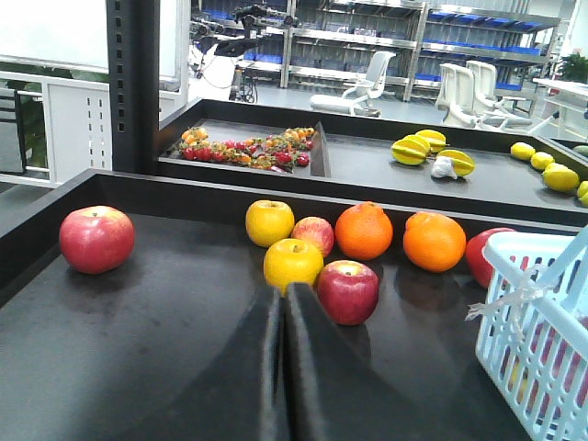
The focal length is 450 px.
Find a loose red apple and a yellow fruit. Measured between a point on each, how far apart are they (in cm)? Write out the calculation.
Loose red apple: at (349, 291), depth ~ 55.9 cm
Yellow fruit: at (294, 265), depth ~ 60.1 cm
Gap in the image plane ~ 7.2 cm
Depth gap = 60.1 - 55.9 = 4.2 cm
Total distance = sqrt(gap in the image plane**2 + depth gap**2) = sqrt(7.2**2 + 4.2**2) = 8.3 cm
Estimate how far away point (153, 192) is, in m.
0.815
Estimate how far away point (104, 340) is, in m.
0.509
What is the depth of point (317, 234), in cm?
71.0
